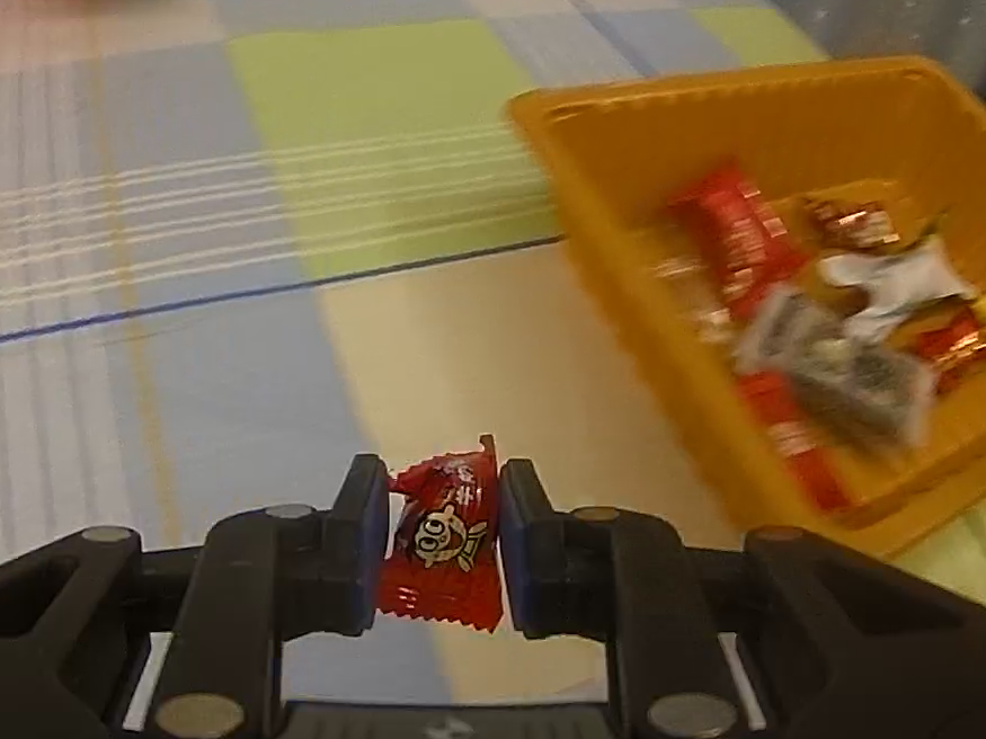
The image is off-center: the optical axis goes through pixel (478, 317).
In centimetres, what is the displacement from the camera's optical center to the red candy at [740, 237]? Use the axes x right, y down, z forward.
12.3, -1.5, 34.0
